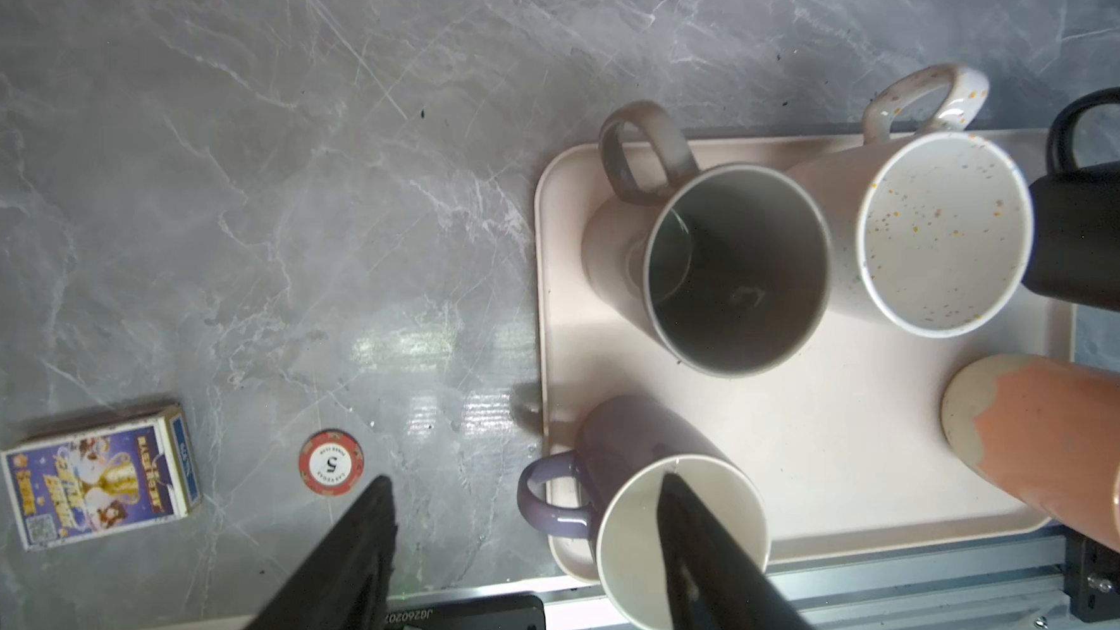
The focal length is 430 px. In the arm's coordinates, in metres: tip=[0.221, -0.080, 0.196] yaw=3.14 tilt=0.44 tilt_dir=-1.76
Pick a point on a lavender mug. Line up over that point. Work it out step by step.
Lavender mug: pixel (637, 443)
Where the gripper would land: (498, 329)
Error right in the picture ≈ 0.070 m
Error up in the picture ≈ -0.045 m
Picture right, in the arm's axes = (cos(yaw), sin(yaw)) = (cos(3.14), sin(3.14)) = (-1.000, 0.002)
Picture up, in the arm's axes = (-sin(yaw), cos(yaw)) = (-0.002, -1.000)
Move = error right × picture right + error up × picture up = 0.070 × (-1.000, 0.002) + (-0.045) × (-0.002, -1.000) = (-0.070, 0.045) m
New position = tip + move = (0.221, -0.080) + (-0.070, 0.045) = (0.151, -0.035) m
Distance to move = √((-0.070)² + 0.045²) = 0.083 m
Lined up to begin with (within 0.02 m)? 0.083 ≥ 0.02, so no
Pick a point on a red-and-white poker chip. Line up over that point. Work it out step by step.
Red-and-white poker chip: pixel (329, 458)
Where the gripper would land: (498, 329)
Error right in the picture ≈ -0.109 m
Error up in the picture ≈ -0.076 m
Picture right, in the arm's axes = (cos(yaw), sin(yaw)) = (cos(3.14), sin(3.14)) = (-1.000, 0.002)
Picture up, in the arm's axes = (-sin(yaw), cos(yaw)) = (-0.002, -1.000)
Move = error right × picture right + error up × picture up = -0.109 × (-1.000, 0.002) + (-0.076) × (-0.002, -1.000) = (0.109, 0.076) m
New position = tip + move = (0.221, -0.080) + (0.109, 0.076) = (0.330, -0.004) m
Distance to move = √(0.109² + 0.076²) = 0.133 m
Lined up to begin with (within 0.02 m)? 0.133 ≥ 0.02, so no
